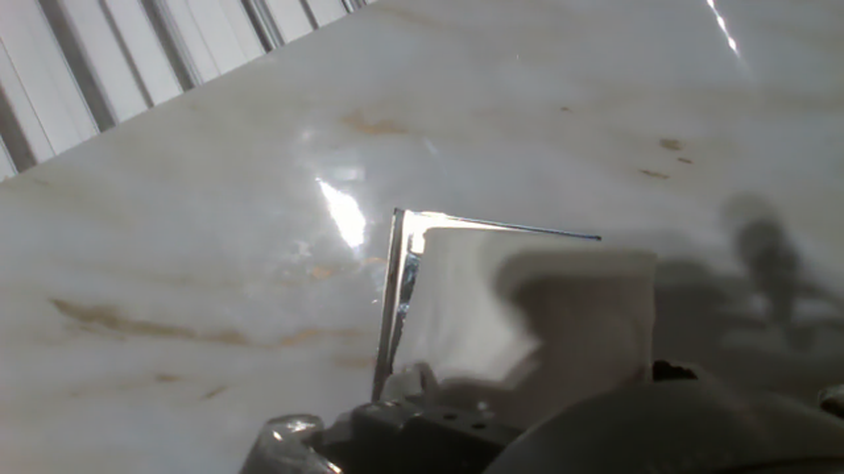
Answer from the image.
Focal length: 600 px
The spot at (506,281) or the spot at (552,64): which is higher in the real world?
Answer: It's the spot at (506,281).
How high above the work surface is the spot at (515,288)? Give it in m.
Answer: Its height is 0.111 m.
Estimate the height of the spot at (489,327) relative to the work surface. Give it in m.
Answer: It's 0.112 m up.
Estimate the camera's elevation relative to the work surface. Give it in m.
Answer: It's 0.296 m up.
